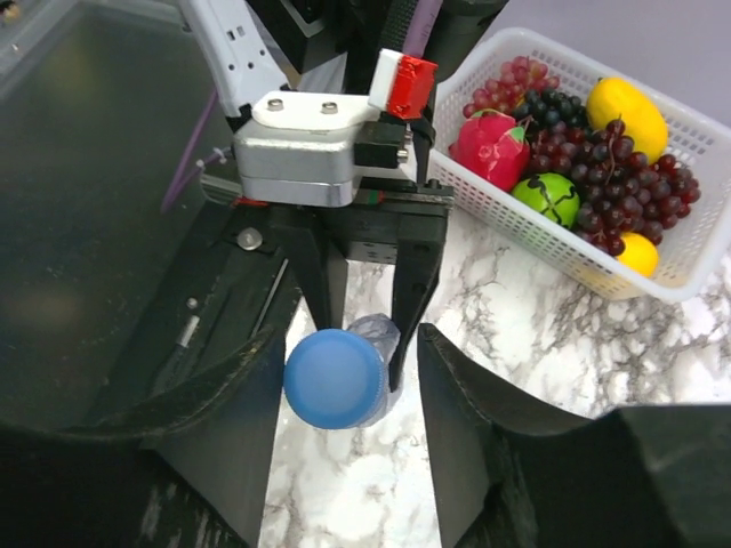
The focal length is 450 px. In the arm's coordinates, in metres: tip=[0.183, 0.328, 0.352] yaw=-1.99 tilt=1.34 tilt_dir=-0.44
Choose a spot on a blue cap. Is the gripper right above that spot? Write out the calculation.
Blue cap: at (334, 371)
Going straight down, the gripper lands at: (350, 335)
Error right in the picture ~ -0.005 m
Error up in the picture ~ -0.013 m
Picture right, in the arm's axes = (cos(yaw), sin(yaw)) = (cos(-1.99), sin(-1.99)) = (-0.407, -0.913)
Picture up, in the arm's axes = (-sin(yaw), cos(yaw)) = (0.913, -0.407)
Move = error right * picture right + error up * picture up = -0.005 * (-0.407, -0.913) + (-0.013) * (0.913, -0.407) = (-0.010, 0.010) m
Goal = tip + move = (0.183, 0.328) + (-0.010, 0.010) = (0.173, 0.338) m
Distance to move = sqrt((-0.010)**2 + 0.010**2) = 0.014 m
Lined up (within 0.02 m)? 0.014 < 0.02, so yes
